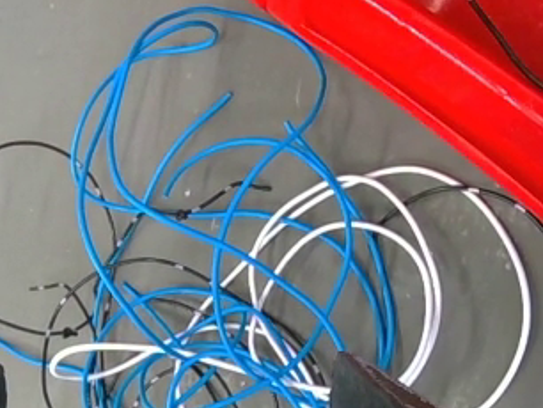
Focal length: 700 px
- viewer distance to the point at (133, 70): 28 cm
- the point at (243, 112) to the point at (288, 78) straight line: 2 cm
- range to the point at (393, 105): 23 cm
- spatial distance the point at (133, 70) to the point at (393, 105): 11 cm
- depth to the point at (288, 78): 25 cm
- the point at (369, 43) range from camera: 19 cm
- the point at (243, 112) distance from lens: 25 cm
